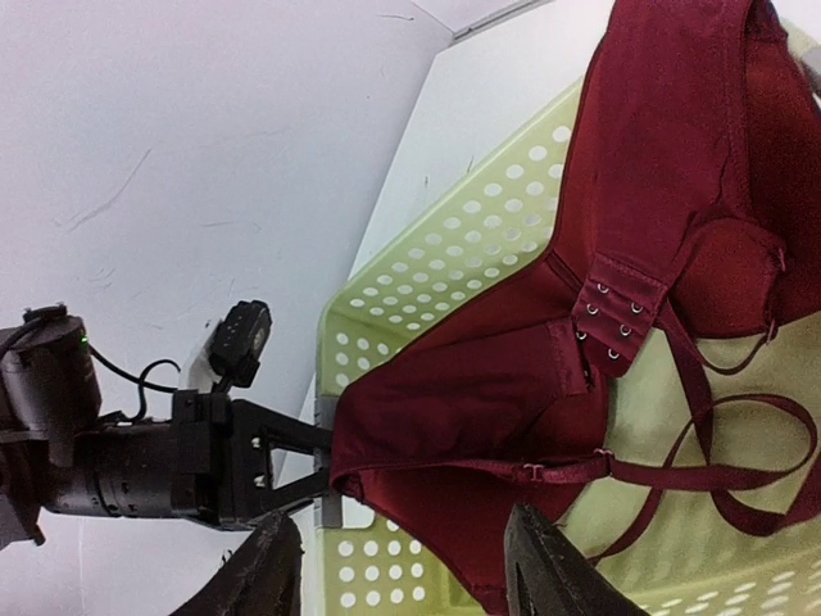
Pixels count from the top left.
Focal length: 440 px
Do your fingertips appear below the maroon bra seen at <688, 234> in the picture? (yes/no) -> Yes.
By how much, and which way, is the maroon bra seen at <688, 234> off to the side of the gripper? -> 0.115 metres to the right.
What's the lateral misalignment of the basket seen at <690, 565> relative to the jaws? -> 0.121 metres to the right.
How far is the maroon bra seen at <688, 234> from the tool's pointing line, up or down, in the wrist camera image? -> 0.048 metres up.
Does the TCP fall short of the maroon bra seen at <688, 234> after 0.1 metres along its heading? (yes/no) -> No.
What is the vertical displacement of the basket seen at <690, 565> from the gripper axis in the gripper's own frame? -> 0.070 metres down.
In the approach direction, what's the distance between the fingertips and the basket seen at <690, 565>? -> 0.013 metres.
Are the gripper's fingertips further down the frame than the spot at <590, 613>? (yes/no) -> No.
